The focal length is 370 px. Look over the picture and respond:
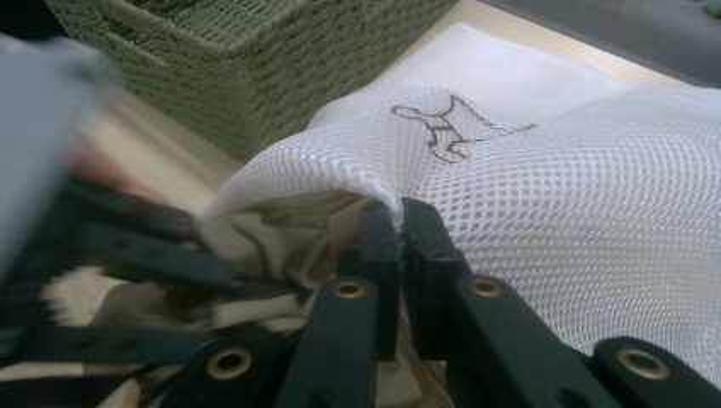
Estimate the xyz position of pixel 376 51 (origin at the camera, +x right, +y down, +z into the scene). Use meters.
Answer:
(0.016, -0.143, 0.347)

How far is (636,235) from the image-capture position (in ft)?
0.496

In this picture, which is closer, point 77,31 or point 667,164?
point 667,164

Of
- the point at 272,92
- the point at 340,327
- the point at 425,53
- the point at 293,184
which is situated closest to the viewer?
the point at 340,327

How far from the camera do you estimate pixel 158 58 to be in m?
0.277

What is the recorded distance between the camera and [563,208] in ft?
0.424

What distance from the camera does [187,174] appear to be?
0.318 metres

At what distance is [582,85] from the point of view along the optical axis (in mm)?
345

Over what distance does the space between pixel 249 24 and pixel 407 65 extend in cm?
19.5

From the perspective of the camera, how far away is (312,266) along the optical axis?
149 mm

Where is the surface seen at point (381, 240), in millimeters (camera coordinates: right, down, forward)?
(5, 8, 85)

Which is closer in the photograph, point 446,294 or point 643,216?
point 446,294

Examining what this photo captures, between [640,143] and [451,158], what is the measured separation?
0.086 m

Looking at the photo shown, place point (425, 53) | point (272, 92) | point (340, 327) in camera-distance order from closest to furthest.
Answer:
point (340, 327) < point (272, 92) < point (425, 53)

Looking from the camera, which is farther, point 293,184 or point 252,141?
point 252,141

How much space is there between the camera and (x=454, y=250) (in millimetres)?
80

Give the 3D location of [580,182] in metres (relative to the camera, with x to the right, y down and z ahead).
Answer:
(0.082, -0.008, 0.136)

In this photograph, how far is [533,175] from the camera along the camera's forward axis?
133mm

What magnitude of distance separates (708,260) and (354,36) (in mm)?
273

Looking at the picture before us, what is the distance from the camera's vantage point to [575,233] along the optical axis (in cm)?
13.5

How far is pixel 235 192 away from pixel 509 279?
107 mm

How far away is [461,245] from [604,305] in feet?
0.293

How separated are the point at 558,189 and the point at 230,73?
0.201 m
